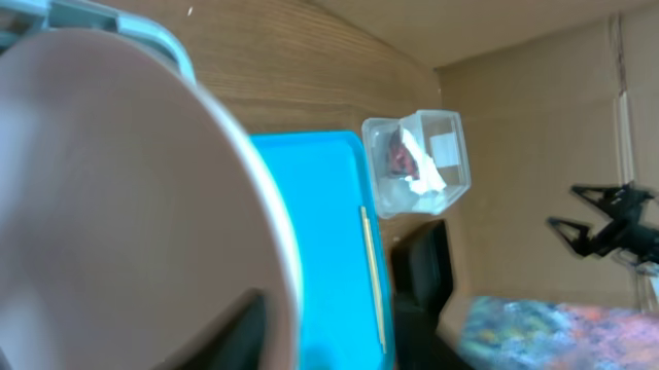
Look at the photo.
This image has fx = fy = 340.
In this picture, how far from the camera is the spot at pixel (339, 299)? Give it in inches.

19.1 in.

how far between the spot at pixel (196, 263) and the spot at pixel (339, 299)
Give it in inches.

15.0 in.

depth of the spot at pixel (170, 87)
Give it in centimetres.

11.8 cm.

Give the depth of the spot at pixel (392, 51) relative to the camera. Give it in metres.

0.780 m.

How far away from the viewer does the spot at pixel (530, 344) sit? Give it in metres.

1.091 m.

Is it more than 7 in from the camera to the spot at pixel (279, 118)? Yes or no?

Yes.

